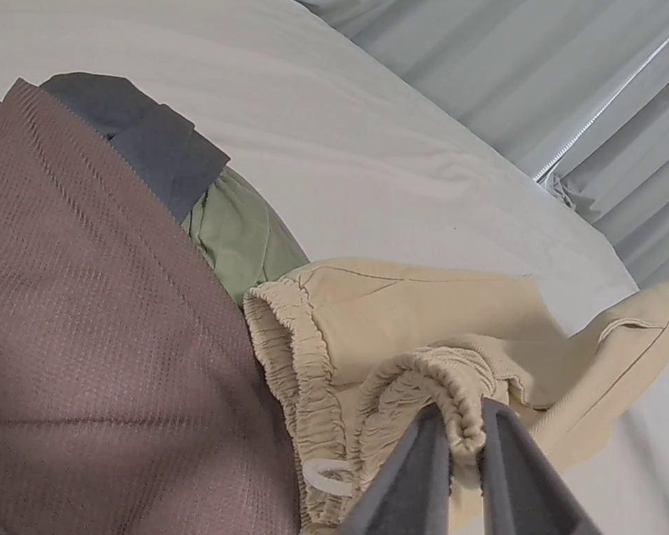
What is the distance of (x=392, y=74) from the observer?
3.145ft

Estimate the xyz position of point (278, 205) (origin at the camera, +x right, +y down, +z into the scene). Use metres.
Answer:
(-0.052, -0.056, 0.337)

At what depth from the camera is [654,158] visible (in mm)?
1035

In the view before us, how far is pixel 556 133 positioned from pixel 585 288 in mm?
702

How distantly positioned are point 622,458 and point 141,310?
52.1 cm

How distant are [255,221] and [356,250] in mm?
129

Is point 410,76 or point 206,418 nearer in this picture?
point 206,418

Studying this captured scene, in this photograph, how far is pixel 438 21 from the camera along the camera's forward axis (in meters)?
0.887

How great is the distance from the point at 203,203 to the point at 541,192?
1.232m

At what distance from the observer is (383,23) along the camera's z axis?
36.22 inches

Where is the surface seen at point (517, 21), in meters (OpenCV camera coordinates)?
(0.506, -0.745, 0.830)

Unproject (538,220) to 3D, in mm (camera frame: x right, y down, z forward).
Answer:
(519, -115, 824)

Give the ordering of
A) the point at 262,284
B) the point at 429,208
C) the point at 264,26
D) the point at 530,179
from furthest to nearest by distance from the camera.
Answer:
1. the point at 530,179
2. the point at 264,26
3. the point at 429,208
4. the point at 262,284

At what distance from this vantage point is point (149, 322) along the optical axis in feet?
0.547

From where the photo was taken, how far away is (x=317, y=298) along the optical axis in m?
0.230

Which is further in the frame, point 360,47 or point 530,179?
point 530,179

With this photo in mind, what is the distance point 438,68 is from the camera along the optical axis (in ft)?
3.256

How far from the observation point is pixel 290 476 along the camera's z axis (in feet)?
0.548

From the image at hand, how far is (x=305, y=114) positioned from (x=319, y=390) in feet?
1.298

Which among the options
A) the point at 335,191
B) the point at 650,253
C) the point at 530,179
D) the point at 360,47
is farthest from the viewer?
the point at 650,253

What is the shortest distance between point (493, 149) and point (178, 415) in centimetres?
128.7

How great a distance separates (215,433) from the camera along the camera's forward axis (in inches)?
6.07
